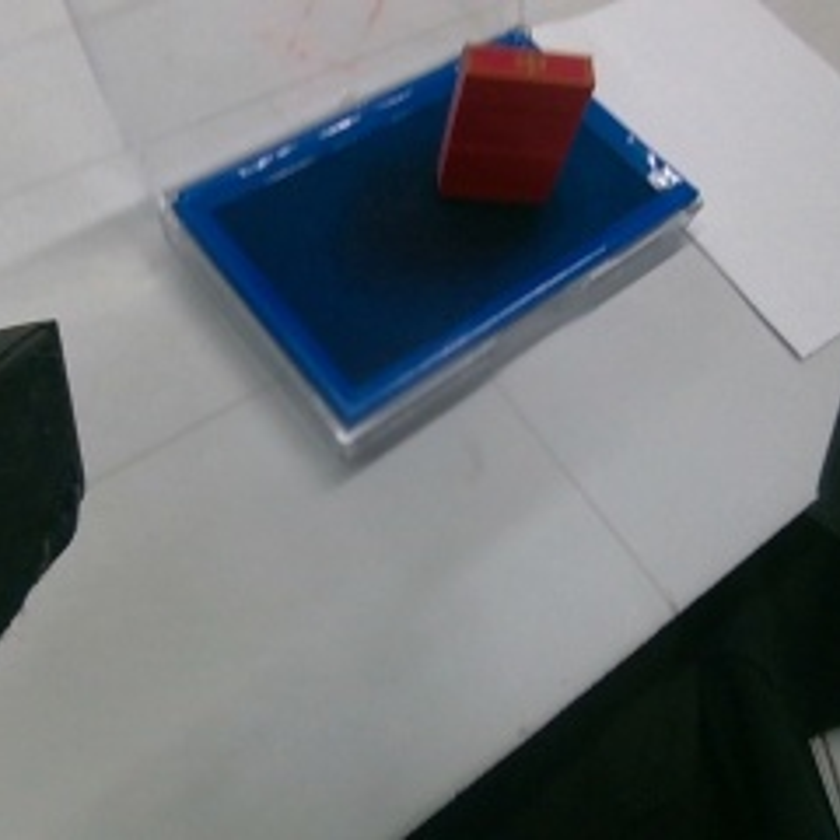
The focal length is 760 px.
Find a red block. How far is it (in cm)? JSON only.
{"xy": [526, 89], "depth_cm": 18.3}
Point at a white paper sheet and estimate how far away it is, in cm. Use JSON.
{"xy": [838, 218], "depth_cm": 25.0}
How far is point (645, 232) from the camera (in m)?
0.22
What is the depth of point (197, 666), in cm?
17.0
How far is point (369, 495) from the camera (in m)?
0.19
